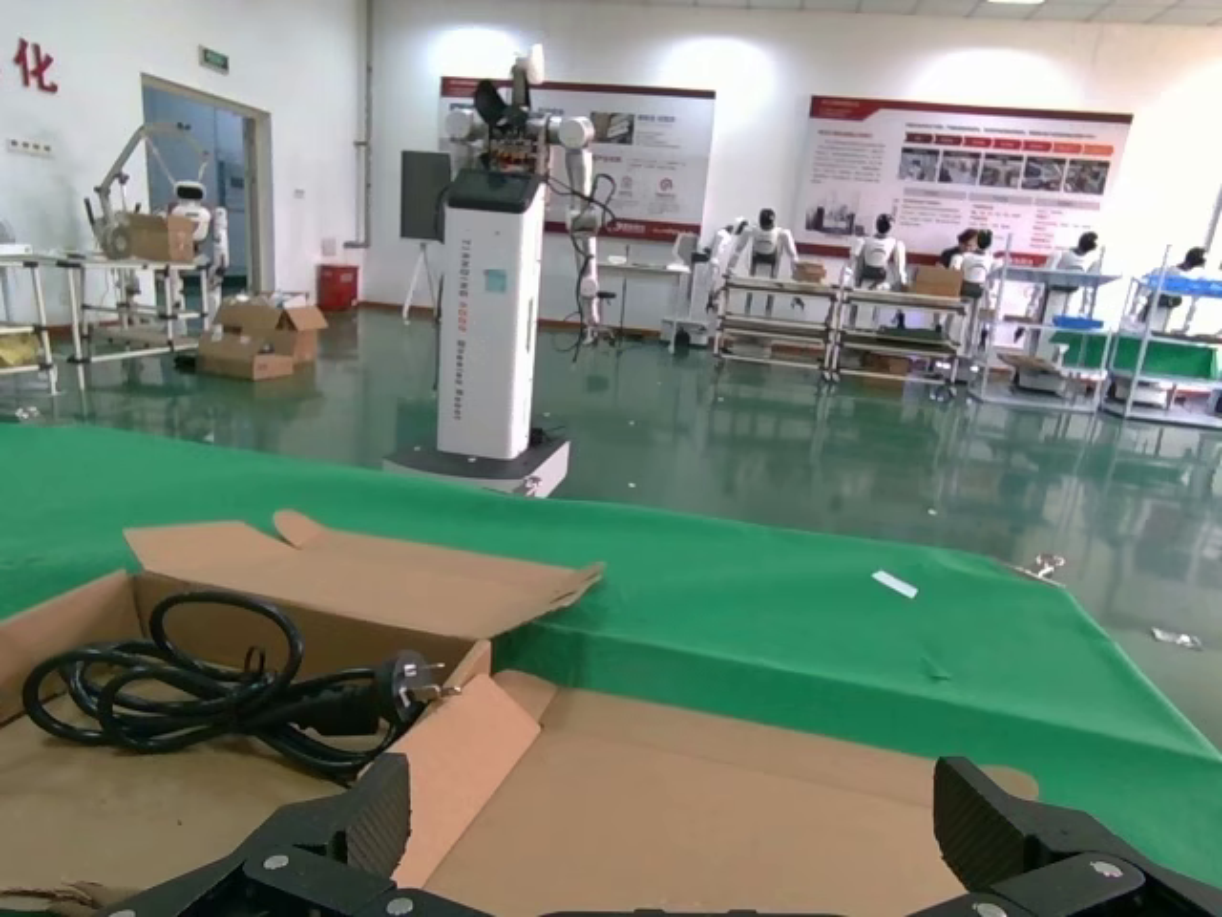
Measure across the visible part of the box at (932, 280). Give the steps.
Actual size ≈ 33.8 cm
Opposite edges: (913, 278), (960, 284)
Size in pixels = √((960 − 913)² + (284 − 278)²) = 47 px
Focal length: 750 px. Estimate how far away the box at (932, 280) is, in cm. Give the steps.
Distance = focal length × actual size ÷ size in pixels = 750 × 33.8 ÷ 47 = 539.4 cm
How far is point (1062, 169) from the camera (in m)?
5.773
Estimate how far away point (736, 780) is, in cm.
40.3
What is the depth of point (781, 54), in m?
5.976
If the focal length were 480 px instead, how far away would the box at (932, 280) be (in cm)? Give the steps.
Distance = focal length × actual size ÷ size in pixels = 480 × 33.8 ÷ 47 = 345.2 cm
